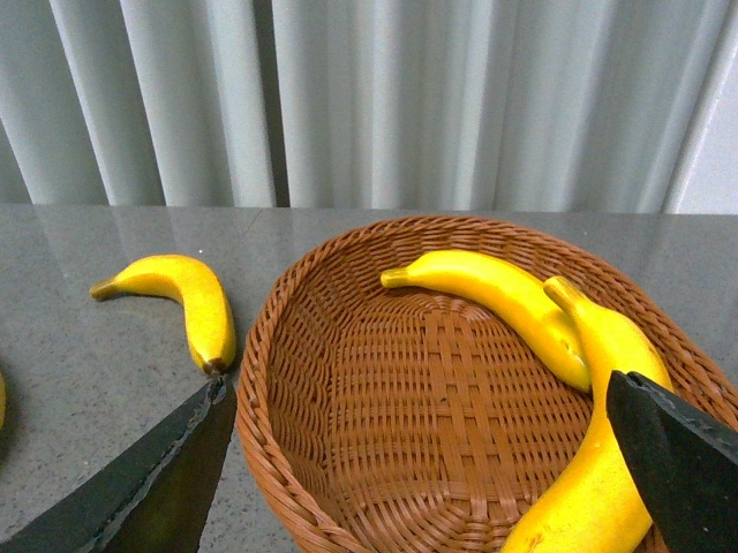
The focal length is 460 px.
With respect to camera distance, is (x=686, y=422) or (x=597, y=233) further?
(x=597, y=233)

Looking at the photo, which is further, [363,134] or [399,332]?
[363,134]

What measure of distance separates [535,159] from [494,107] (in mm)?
95

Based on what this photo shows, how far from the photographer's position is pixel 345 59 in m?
0.559

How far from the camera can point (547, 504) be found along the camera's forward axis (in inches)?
7.58

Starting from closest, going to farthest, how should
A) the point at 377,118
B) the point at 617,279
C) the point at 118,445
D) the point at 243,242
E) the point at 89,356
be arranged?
the point at 118,445 → the point at 617,279 → the point at 89,356 → the point at 243,242 → the point at 377,118

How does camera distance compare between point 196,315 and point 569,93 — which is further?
point 569,93

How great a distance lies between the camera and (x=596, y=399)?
251mm

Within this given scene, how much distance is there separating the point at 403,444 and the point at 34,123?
64.0 cm

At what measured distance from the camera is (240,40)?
0.531 m

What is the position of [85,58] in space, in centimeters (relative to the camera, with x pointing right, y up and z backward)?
(-34.0, 26.9, -54.5)

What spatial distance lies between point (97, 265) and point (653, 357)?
19.74 inches

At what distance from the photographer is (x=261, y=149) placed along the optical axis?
0.595 metres

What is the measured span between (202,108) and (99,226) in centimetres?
20.1

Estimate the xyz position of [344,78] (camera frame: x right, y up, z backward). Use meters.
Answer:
(-0.032, 0.254, -0.571)

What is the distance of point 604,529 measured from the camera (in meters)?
0.178

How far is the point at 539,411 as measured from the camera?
28.5cm

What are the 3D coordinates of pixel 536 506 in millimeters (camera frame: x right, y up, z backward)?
(72, -96, -195)

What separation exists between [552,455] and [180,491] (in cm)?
23.5

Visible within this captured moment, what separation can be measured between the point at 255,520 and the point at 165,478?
19.3 cm

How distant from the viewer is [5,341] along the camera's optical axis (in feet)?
1.202

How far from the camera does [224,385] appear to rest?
3.73 inches

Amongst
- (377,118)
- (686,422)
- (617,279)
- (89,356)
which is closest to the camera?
(686,422)
